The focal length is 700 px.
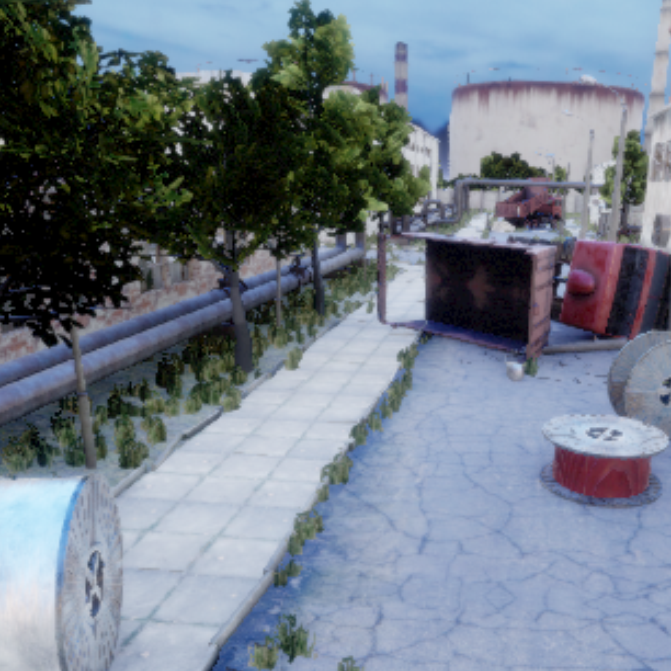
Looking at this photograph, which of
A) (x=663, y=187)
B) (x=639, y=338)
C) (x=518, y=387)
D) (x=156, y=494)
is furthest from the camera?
(x=663, y=187)

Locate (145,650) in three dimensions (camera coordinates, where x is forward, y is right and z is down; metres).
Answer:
(7.55, -1.95, 3.35)

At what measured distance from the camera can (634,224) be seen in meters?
71.8

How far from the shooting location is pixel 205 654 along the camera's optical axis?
7.40 meters

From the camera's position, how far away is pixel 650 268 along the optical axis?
68.7 ft

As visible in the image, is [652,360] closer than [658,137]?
Yes

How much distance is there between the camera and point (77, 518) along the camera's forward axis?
6.57 m

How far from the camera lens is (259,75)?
23419mm

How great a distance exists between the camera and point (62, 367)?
46.5 feet

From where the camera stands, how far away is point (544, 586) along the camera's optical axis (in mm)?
8240

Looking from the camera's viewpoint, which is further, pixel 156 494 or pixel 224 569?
pixel 156 494

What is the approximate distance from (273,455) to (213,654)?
585cm

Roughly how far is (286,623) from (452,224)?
7243 centimetres

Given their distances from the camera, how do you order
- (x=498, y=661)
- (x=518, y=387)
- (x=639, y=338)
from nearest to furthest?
(x=498, y=661) → (x=639, y=338) → (x=518, y=387)

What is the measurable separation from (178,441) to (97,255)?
505 cm

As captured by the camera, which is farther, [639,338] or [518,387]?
[518,387]

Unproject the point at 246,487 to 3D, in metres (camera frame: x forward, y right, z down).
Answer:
(11.57, -1.36, 2.51)

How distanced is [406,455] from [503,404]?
12.8 ft

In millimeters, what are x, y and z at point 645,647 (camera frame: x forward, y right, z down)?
(6934, 3393, 3430)

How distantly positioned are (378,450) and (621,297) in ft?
43.3

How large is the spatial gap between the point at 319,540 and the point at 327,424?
195 inches

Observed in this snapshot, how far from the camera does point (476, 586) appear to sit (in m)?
8.34

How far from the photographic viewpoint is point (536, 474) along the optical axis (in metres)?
11.7
